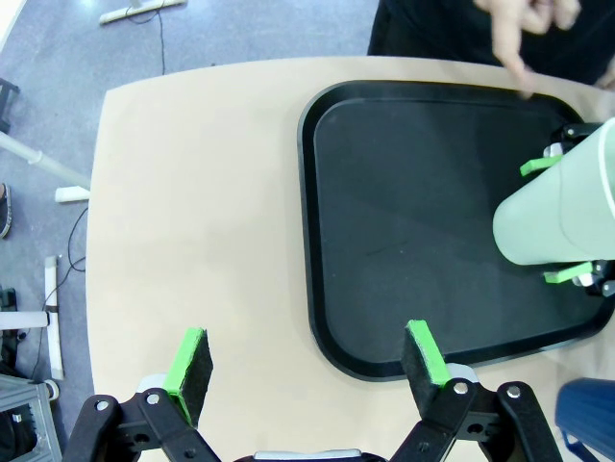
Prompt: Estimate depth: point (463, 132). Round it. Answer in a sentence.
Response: That's 12 inches.

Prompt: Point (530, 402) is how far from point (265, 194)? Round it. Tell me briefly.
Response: ~10 inches

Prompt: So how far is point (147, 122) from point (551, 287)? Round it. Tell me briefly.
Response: approx 17 inches

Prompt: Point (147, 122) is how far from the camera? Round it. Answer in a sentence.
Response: It's 12 inches away.

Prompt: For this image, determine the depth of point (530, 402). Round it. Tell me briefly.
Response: Roughly 3 inches from the viewpoint.

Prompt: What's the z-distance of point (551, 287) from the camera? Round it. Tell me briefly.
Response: About 11 inches.

